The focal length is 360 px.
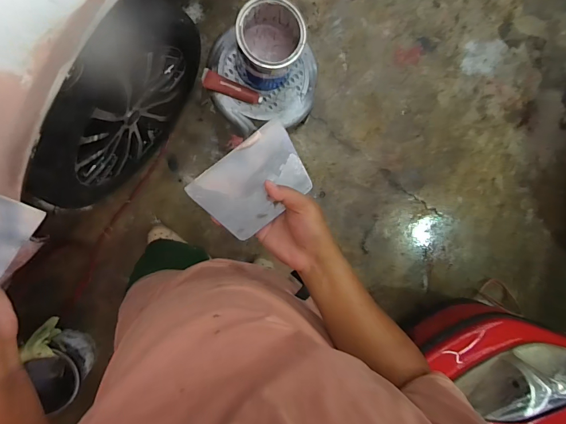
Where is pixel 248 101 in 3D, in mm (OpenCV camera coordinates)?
(-98, -315, 1016)

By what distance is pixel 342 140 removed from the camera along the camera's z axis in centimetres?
151.1

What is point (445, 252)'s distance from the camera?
1685 mm

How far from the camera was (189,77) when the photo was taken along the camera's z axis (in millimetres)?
1259

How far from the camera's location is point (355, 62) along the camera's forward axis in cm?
157.1

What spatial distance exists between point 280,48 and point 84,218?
0.958m

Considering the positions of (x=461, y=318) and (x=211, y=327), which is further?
(x=461, y=318)

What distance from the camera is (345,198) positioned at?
1.515 meters

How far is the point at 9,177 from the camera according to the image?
64.0 cm

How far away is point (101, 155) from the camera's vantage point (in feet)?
3.473

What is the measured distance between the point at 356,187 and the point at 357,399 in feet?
4.119

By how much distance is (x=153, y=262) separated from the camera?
97.4 centimetres

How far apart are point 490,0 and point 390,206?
1015 millimetres

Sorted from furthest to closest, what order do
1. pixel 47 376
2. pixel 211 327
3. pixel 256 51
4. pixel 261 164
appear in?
pixel 47 376
pixel 256 51
pixel 261 164
pixel 211 327

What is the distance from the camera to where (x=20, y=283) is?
1288 millimetres

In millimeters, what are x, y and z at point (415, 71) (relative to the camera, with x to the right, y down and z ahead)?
(549, -580, 1481)

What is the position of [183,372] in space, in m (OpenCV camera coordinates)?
(-0.097, 0.156, 0.347)

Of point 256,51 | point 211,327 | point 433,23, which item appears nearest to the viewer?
point 211,327

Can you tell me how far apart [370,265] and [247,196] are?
4.078 ft

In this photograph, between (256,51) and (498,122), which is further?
(498,122)

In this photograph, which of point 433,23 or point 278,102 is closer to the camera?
point 278,102

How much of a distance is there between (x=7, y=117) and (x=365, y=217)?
127.3 centimetres

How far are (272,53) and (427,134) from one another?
0.885m
